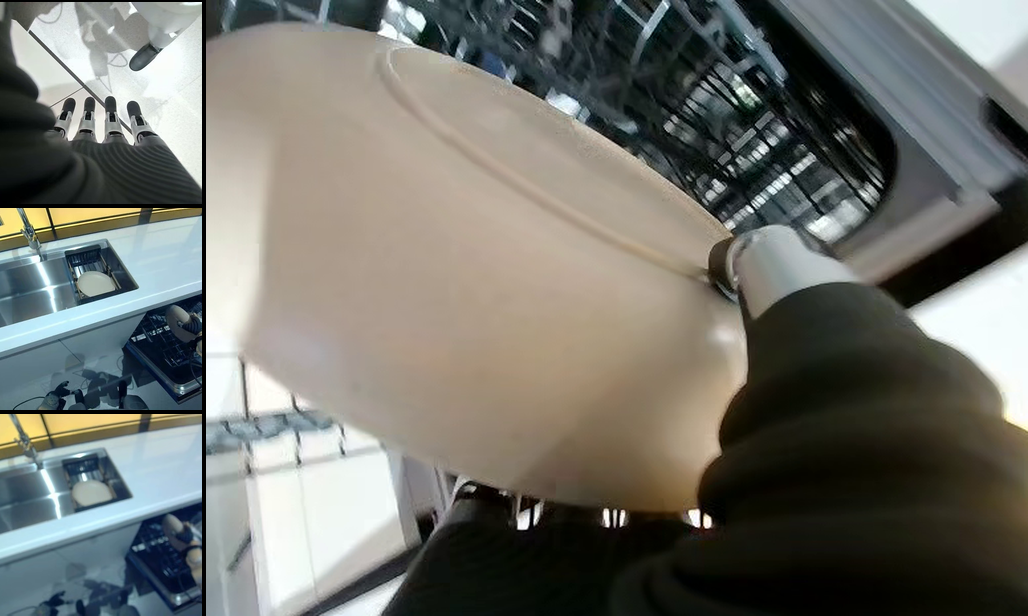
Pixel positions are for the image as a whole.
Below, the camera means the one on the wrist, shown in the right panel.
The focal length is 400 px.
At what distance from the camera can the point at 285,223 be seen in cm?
8.0

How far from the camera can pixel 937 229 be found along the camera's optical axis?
0.535ft

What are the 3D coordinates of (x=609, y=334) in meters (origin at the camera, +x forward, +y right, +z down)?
(0.087, -0.002, 0.006)

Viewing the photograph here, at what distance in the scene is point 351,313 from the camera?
3.12 inches

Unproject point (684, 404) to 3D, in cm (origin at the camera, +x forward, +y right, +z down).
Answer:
(9.3, 1.6, 2.2)

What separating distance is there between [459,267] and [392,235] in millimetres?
14

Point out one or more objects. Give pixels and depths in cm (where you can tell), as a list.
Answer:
- plate [460, 281]: 7.9 cm
- rack wires [727, 109]

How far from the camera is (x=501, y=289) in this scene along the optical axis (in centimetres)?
8.0

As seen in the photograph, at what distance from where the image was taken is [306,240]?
0.08 metres

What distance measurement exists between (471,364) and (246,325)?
0.147 feet

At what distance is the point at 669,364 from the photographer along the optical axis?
9.2cm

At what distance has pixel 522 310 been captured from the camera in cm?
8.1

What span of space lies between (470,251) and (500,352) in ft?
0.07

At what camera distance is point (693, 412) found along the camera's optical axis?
94mm
